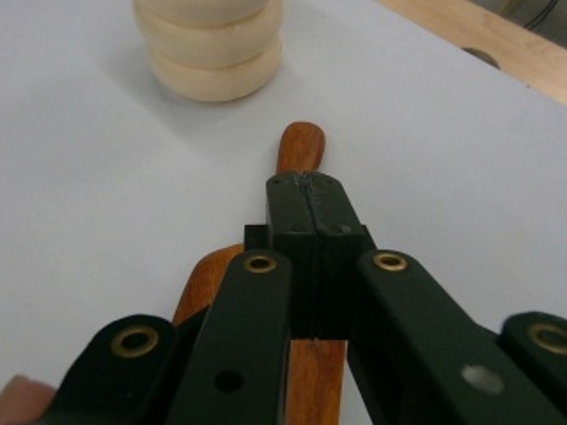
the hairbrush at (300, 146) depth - 25.9 cm
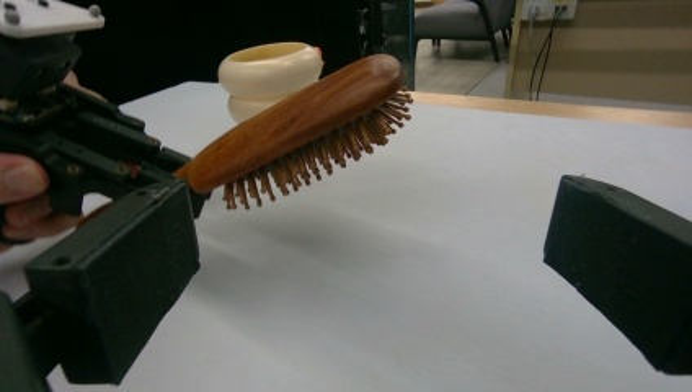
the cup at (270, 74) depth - 31.9 cm
